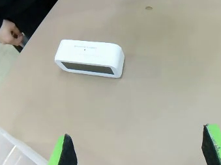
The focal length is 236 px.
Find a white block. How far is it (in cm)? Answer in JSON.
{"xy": [90, 58], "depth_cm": 45.0}
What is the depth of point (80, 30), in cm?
56.1
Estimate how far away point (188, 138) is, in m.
0.434
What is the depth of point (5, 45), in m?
1.712
